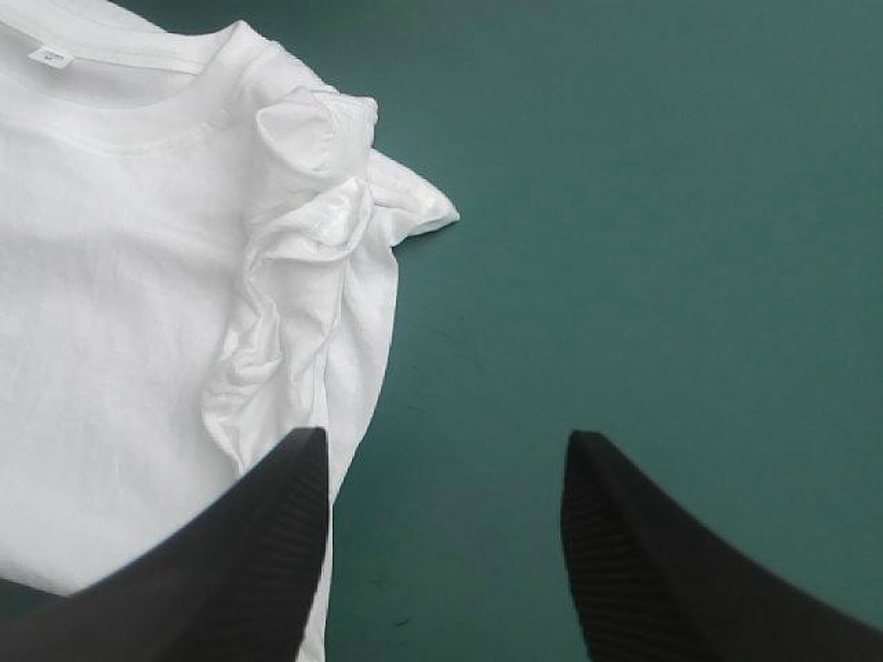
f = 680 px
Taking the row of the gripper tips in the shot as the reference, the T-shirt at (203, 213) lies above it.
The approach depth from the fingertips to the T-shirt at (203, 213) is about 242 millimeters.
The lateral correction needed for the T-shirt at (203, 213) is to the left.
